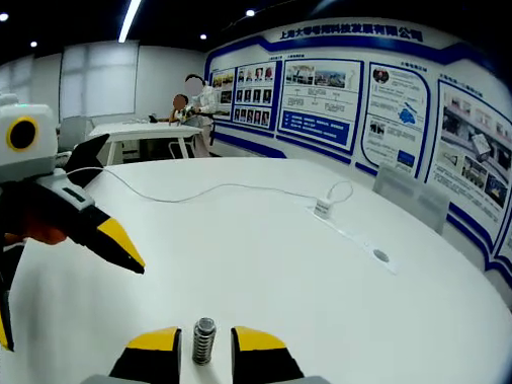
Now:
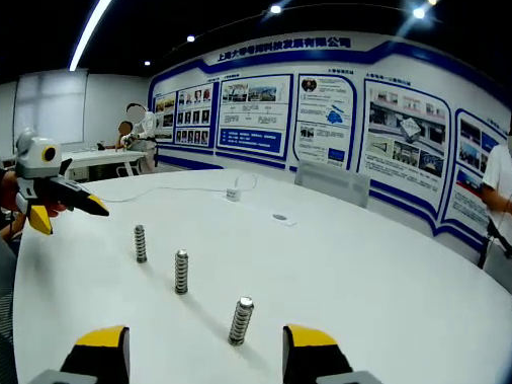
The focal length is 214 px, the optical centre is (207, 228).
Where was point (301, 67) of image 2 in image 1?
[371, 55]
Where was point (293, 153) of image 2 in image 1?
[361, 149]
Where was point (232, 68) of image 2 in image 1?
[296, 47]
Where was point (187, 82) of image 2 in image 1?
[247, 59]
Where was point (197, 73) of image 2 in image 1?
[258, 50]
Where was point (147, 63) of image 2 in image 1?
[203, 36]
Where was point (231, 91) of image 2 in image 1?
[295, 72]
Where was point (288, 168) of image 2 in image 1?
[354, 164]
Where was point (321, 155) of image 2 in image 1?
[390, 156]
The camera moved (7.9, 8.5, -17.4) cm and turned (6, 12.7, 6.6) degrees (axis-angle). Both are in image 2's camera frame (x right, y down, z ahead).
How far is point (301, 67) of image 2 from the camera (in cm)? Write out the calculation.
Match in image 1: (371, 55)
Lens distortion: too large to triangulate
Depth by eye: about 172.4 cm
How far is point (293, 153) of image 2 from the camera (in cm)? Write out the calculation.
Match in image 1: (361, 149)
Lens distortion: too large to triangulate
Depth by eye: about 216.4 cm
